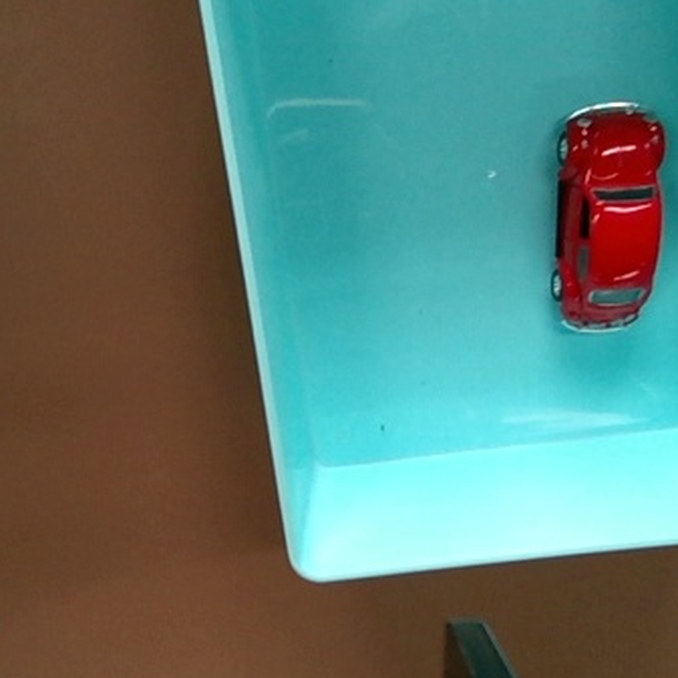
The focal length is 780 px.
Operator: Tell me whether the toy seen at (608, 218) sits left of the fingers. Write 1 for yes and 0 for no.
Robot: 0
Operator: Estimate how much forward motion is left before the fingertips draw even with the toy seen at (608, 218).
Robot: Estimated 0.216 m.
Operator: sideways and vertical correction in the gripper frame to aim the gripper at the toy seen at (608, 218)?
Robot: It's 0.172 m right and 0.100 m up in the gripper's frame.
